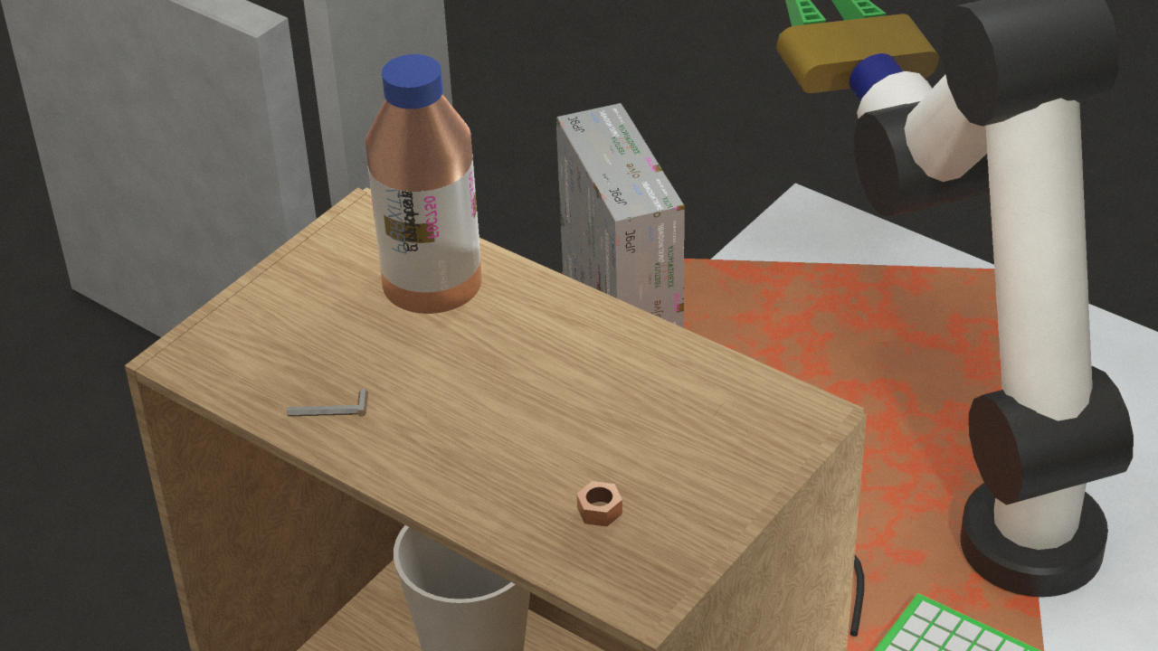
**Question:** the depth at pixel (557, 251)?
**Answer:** 11.2 feet.

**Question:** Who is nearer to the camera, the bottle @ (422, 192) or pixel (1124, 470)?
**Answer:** The bottle @ (422, 192).

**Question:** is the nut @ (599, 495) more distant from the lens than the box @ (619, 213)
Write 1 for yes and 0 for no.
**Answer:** 0

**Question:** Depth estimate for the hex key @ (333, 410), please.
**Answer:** 3.4 feet.

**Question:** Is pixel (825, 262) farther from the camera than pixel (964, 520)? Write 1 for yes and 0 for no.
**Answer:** 1

